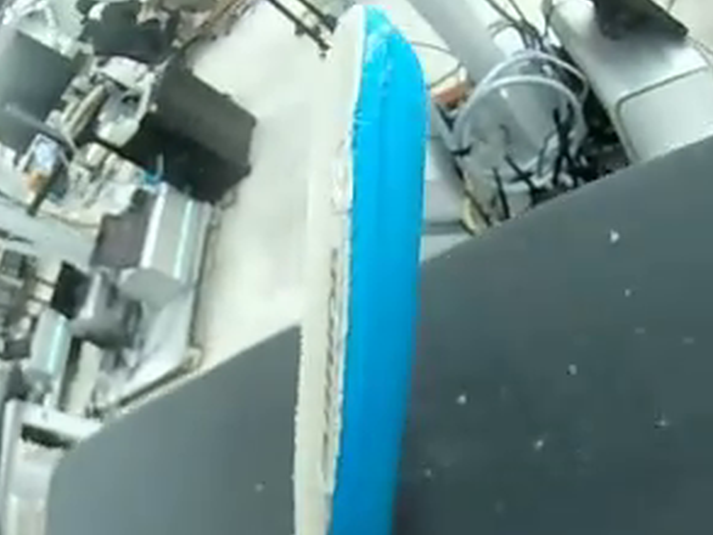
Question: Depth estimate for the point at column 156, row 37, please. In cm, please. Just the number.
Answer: 348.1

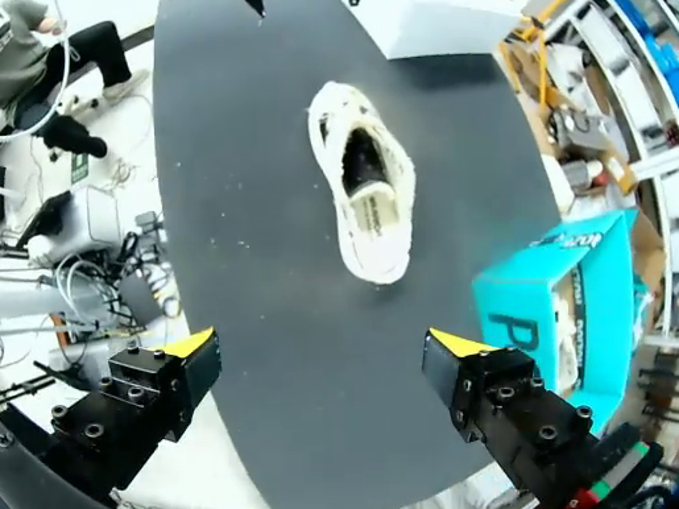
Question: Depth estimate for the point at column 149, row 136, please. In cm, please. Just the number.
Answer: 97.3

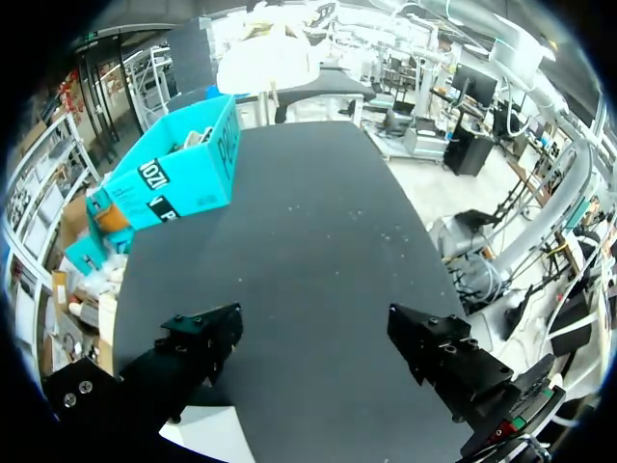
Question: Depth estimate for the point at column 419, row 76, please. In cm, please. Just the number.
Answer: 140.5

